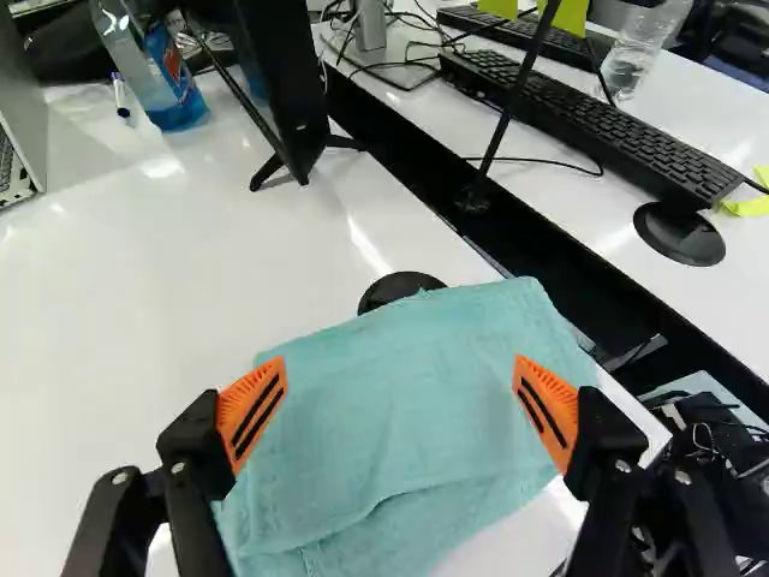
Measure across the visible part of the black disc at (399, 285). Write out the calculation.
Actual size ~ 7.0 cm
Endpoints: (360, 299), (432, 275)
Size in the image = sqrt((432 - 360)**2 + (299 - 275)**2) = 76 px
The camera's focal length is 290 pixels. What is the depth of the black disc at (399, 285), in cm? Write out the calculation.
Distance from the camera = focal length * actual size / size in the image = 290 * 7.0 / 76 = 26.7 cm
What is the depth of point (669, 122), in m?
0.40
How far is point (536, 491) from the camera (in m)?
0.17
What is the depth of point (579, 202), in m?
0.32
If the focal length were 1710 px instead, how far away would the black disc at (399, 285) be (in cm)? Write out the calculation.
Distance from the camera = focal length * actual size / size in the image = 1710 * 7.0 / 76 = 157.5 cm
